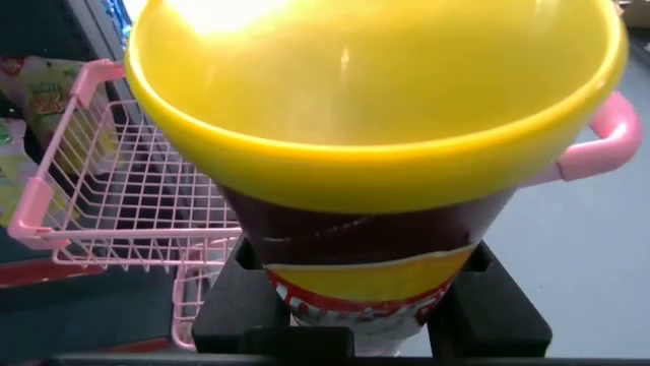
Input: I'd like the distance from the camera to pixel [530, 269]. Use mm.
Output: 1221
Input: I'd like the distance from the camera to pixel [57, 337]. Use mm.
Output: 822
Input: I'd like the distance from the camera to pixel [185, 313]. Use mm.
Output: 888
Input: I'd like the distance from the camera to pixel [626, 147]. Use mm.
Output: 263
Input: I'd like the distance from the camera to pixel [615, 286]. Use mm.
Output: 1215
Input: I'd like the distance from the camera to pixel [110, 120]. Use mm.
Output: 587
